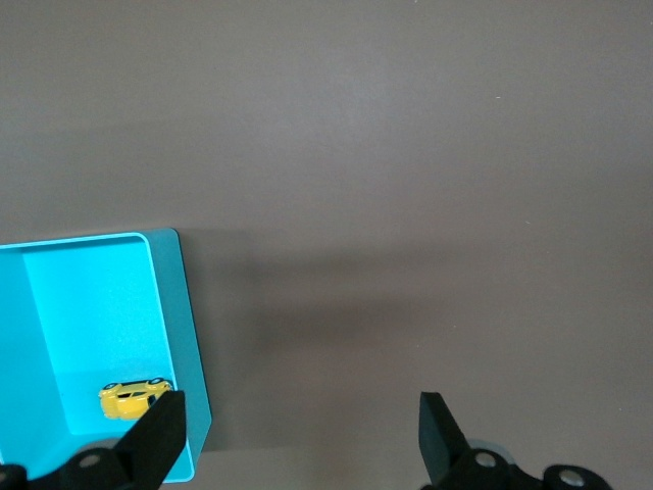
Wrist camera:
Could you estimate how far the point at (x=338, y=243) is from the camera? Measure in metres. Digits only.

0.531

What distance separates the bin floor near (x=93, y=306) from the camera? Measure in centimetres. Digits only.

55.5

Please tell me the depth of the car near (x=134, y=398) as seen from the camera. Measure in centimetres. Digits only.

53.6

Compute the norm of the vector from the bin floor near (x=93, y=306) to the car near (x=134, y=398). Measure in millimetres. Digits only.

141

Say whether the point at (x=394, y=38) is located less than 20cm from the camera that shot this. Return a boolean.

false

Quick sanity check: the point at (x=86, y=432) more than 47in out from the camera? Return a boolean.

false

